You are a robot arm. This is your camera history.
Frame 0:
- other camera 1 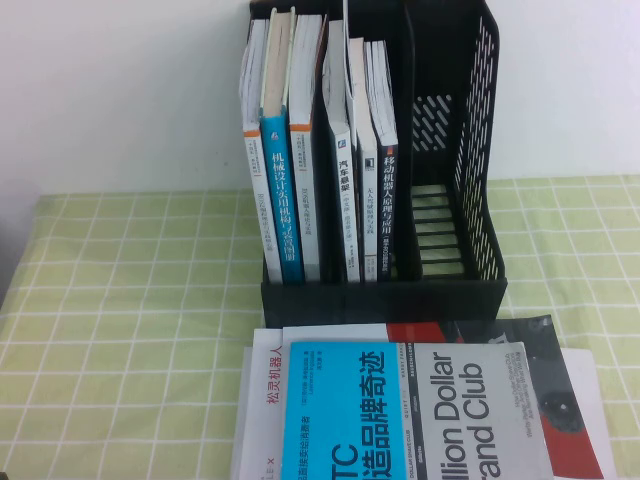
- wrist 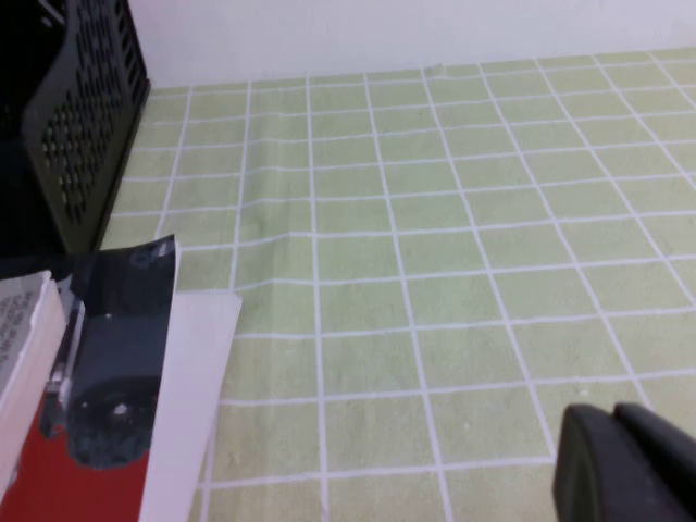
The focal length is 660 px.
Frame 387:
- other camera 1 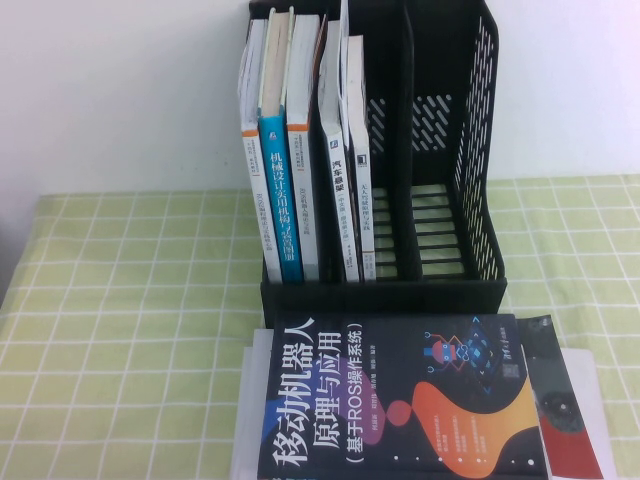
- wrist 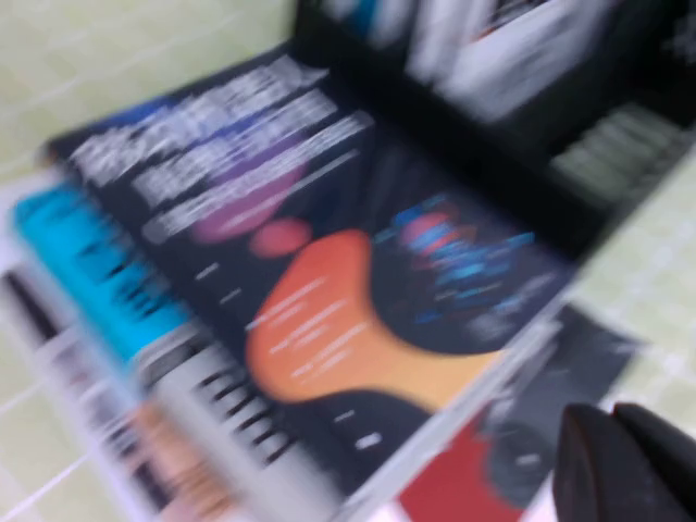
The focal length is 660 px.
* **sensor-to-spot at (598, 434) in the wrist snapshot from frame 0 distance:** 4 in
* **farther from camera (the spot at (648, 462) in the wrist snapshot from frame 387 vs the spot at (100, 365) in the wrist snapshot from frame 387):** the spot at (100, 365) in the wrist snapshot from frame 387
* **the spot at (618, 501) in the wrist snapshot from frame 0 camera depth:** 3 in
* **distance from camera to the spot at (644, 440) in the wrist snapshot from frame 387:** 4 in
